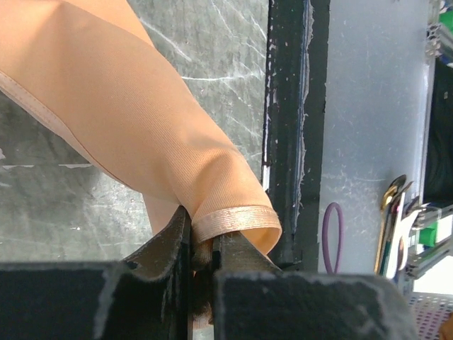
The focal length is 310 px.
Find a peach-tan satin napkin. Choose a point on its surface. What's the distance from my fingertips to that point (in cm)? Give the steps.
Where the fingertips would meet: at (208, 207), depth ≈ 14.9 cm
Peach-tan satin napkin: at (66, 53), depth ≈ 16.1 cm
Forward = object depth − fingertip depth = 16.1 − 14.9 = 1.2 cm
Right of the fingertips ≈ -7.6 cm
Down from the fingertips ≈ -8.0 cm
Total distance = √(forward² + right² + down²) = √(1.2² + (-7.6)² + (-8.0)²) = 11.1 cm
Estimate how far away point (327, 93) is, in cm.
43.2
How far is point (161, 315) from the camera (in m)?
0.052
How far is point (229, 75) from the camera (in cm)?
32.1
